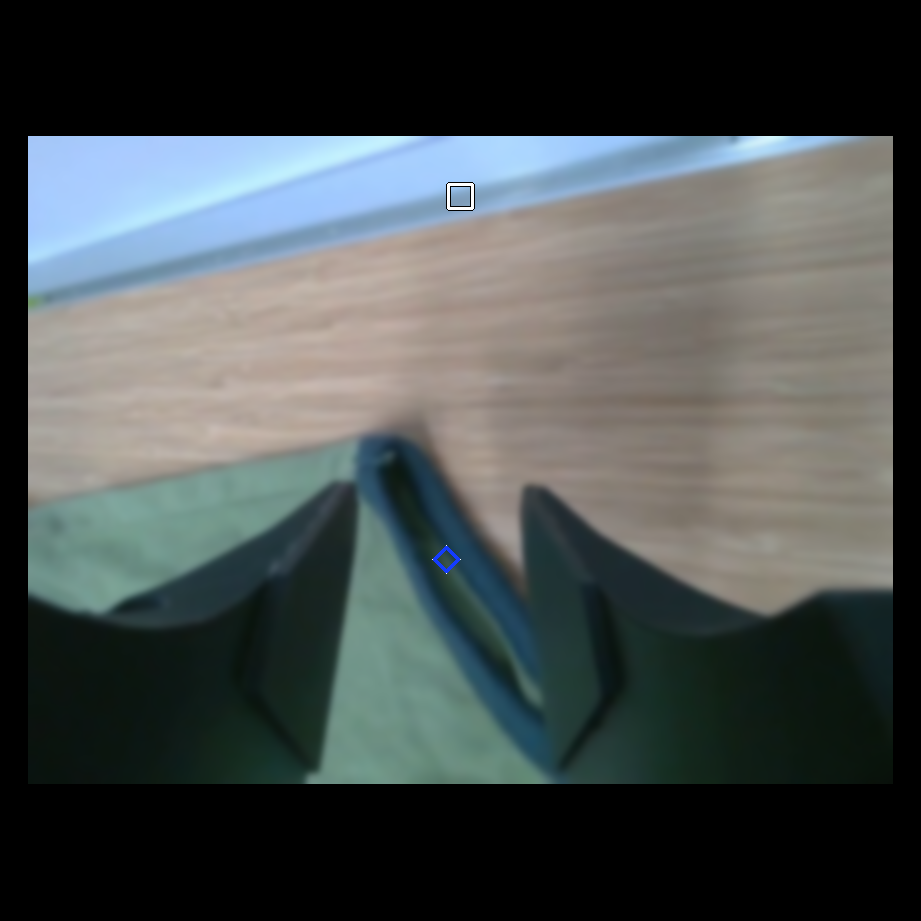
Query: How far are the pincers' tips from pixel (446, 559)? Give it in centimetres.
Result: Around 7.2 cm to pixel (446, 559).
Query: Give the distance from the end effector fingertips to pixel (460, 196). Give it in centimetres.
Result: It measures 11.2 cm.
